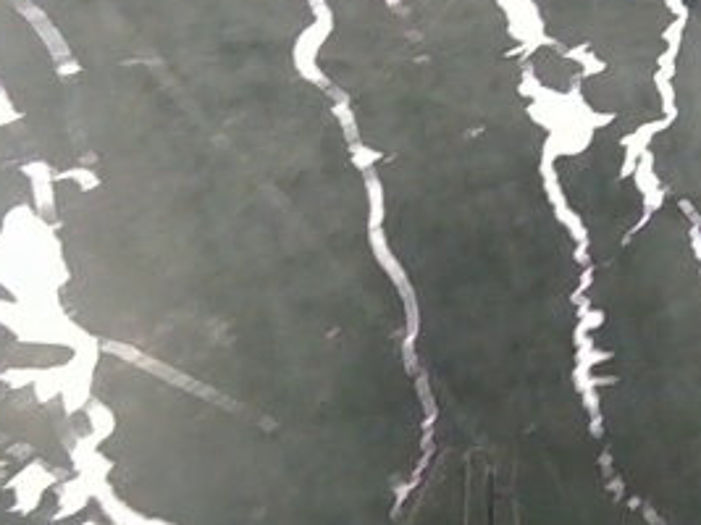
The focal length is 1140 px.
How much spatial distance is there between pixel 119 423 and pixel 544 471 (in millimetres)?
69

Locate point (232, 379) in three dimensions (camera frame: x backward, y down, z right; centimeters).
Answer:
(-18.2, 1.8, -1.8)

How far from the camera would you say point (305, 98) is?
16.4cm

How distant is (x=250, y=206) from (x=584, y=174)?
0.161 feet

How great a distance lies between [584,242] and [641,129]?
0.018 m

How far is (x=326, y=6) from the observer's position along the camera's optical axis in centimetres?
15.9

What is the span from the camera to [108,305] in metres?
0.183

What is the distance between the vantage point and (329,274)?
172 mm

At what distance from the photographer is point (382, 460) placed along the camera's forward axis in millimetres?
180

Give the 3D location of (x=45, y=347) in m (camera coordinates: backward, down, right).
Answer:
(-0.188, 0.014, -0.047)

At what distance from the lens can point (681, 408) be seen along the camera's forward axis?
6.50 inches

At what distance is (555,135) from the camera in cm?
15.7

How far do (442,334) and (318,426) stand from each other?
26 millimetres

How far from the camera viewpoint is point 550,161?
0.520 feet

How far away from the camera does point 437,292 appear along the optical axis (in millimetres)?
169

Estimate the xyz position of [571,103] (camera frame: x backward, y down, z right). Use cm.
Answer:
(-15.5, -2.2, 3.0)

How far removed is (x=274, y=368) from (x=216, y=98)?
0.042 m

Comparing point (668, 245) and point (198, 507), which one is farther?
point (198, 507)

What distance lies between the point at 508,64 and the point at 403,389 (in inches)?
2.06

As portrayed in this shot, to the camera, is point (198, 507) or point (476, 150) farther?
point (198, 507)
